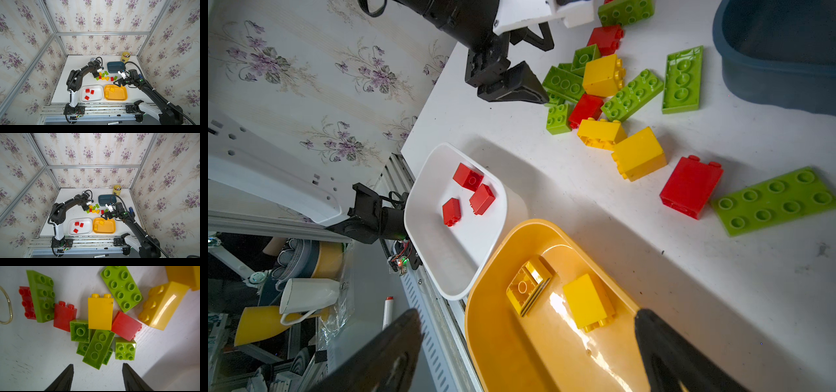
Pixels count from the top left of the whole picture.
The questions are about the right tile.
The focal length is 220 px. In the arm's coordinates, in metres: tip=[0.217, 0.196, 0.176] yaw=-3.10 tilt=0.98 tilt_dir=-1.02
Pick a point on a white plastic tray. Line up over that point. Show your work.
White plastic tray: at (459, 244)
Going straight down, the gripper lands at: (622, 295)
Gap right in the image ≈ -0.264 m
Gap up in the image ≈ 0.070 m
Image right, in the arm's axes = (cos(yaw), sin(yaw)) = (cos(-3.10), sin(-3.10)) = (-0.999, -0.042)
Image up, in the arm's axes = (-sin(yaw), cos(yaw)) = (0.042, -0.999)
Move = gap right * image right + gap up * image up = -0.264 * (-0.999, -0.042) + 0.070 * (0.042, -0.999) = (0.267, -0.059) m
Goal = tip + move = (0.217, 0.196) + (0.267, -0.059) = (0.484, 0.137) m
Length of the move = sqrt(0.267^2 + (-0.059)^2) = 0.273 m
Lined up before the move (within 0.02 m)? 0.273 >= 0.02, so no
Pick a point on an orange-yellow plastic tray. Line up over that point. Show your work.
Orange-yellow plastic tray: at (514, 359)
Going straight down, the gripper lands at: (622, 295)
Gap right in the image ≈ -0.125 m
Gap up in the image ≈ -0.067 m
Image right, in the arm's axes = (cos(yaw), sin(yaw)) = (cos(-3.10), sin(-3.10)) = (-0.999, -0.042)
Image up, in the arm's axes = (-sin(yaw), cos(yaw)) = (0.042, -0.999)
Move = gap right * image right + gap up * image up = -0.125 * (-0.999, -0.042) + (-0.067) * (0.042, -0.999) = (0.122, 0.072) m
Goal = tip + move = (0.217, 0.196) + (0.122, 0.072) = (0.339, 0.268) m
Length of the move = sqrt(0.122^2 + 0.072^2) = 0.142 m
Lined up before the move (within 0.02 m)? 0.142 >= 0.02, so no
